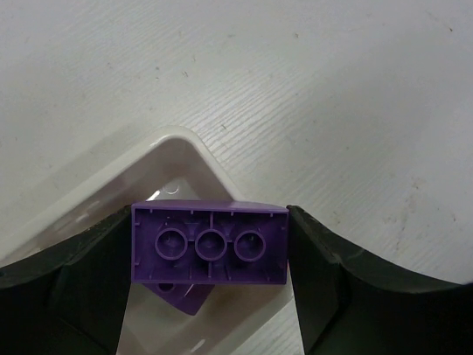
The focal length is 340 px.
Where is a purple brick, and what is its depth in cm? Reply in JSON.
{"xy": [187, 241], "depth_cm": 13.5}
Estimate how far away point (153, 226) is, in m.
0.14
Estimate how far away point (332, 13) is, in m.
0.25
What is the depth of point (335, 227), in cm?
22.6
